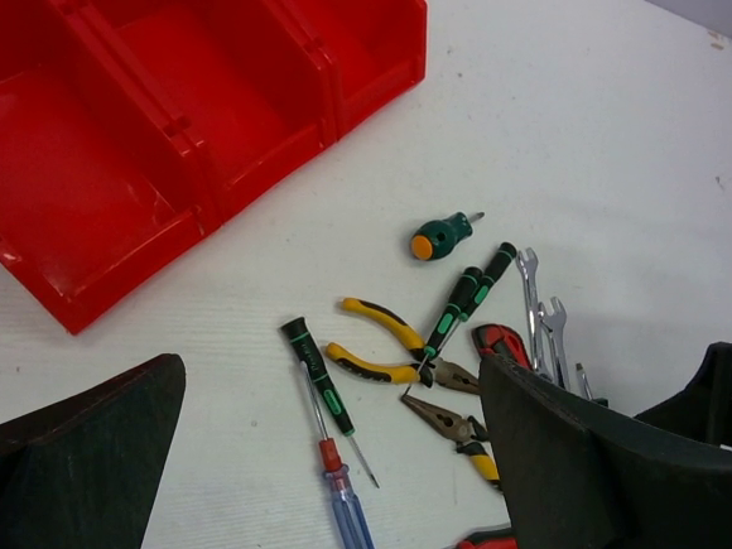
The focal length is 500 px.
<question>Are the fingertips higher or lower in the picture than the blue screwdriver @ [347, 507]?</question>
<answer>higher</answer>
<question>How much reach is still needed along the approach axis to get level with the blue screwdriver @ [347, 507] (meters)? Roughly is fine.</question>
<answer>0.03 meters</answer>
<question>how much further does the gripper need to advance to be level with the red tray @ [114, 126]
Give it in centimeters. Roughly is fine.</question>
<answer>22 centimeters</answer>
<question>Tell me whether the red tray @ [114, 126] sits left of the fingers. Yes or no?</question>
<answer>yes</answer>
